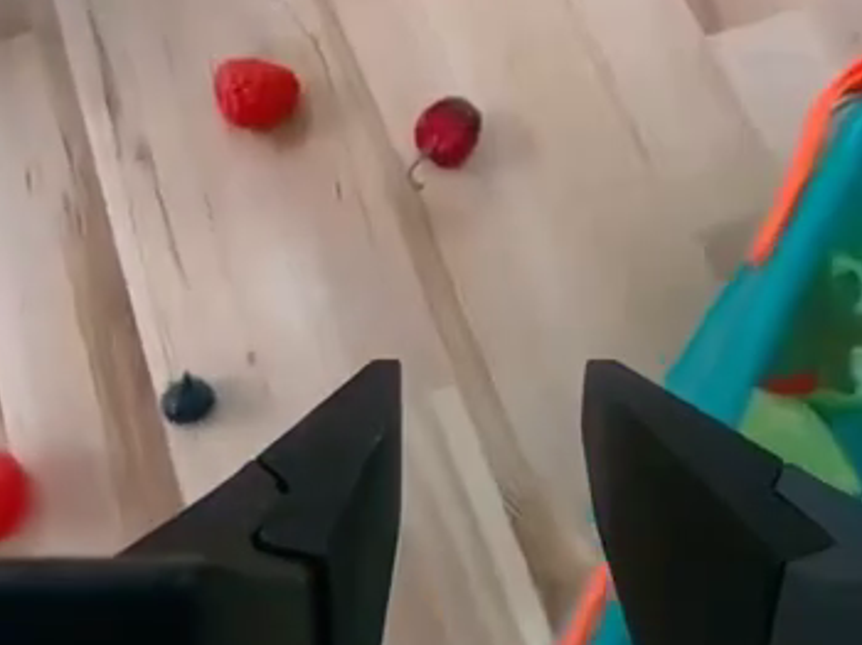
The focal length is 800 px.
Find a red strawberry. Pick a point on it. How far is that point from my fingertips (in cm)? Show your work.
Where the fingertips would meet: pixel (507, 401), depth ~ 11.0 cm
Red strawberry: pixel (257, 84), depth ~ 25.7 cm
Forward = object depth - fingertip depth = 25.7 - 11.0 = 14.7 cm
Right of the fingertips ~ -6.7 cm
Down from the fingertips ~ -7.6 cm
Total distance = sqrt(forward**2 + right**2 + down**2) = sqrt(14.7**2 + (-6.7)**2 + (-7.6)**2) = 17.9 cm
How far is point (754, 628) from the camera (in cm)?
6.3
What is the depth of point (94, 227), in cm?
25.7
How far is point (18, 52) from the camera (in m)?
0.28
